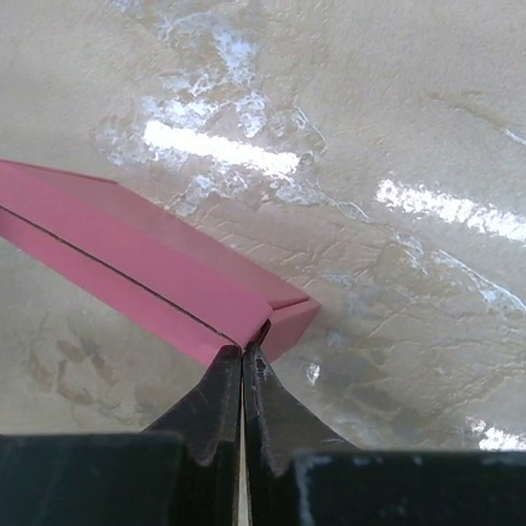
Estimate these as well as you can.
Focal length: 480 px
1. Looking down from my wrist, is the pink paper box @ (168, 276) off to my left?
Yes
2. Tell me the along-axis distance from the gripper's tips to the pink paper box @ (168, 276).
1.0in
